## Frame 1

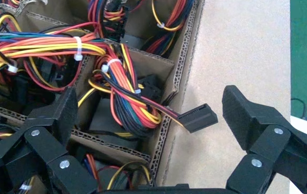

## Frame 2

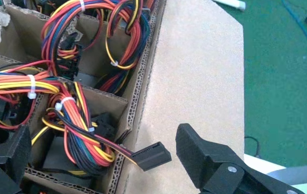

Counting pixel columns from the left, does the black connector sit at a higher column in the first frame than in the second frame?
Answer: Yes
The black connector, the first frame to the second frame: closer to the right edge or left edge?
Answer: Left edge
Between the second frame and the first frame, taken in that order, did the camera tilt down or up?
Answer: Down
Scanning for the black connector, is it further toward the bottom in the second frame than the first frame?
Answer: Yes
